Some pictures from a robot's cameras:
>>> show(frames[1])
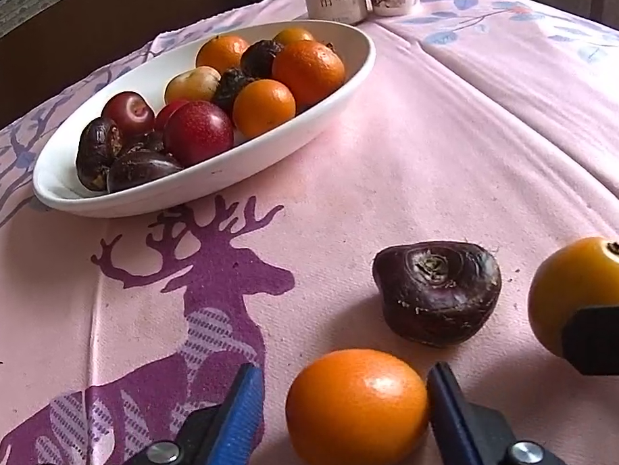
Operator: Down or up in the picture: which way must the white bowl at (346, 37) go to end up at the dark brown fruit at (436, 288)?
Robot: Down.
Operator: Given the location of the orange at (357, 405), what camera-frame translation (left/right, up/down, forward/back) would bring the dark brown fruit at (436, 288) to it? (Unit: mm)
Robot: Left 26 mm, down 28 mm and back 30 mm.
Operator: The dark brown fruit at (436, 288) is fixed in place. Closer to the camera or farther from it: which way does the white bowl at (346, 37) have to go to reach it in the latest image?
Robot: Closer.
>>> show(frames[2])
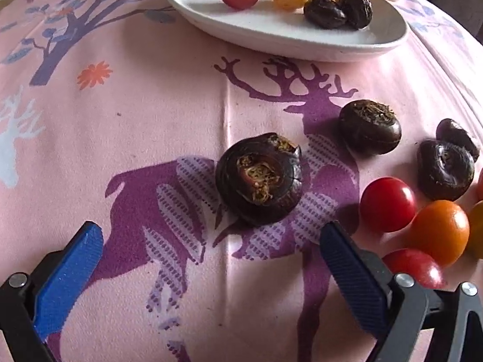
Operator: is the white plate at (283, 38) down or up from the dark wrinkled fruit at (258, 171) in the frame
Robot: Up.
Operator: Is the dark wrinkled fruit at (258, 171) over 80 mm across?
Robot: No.
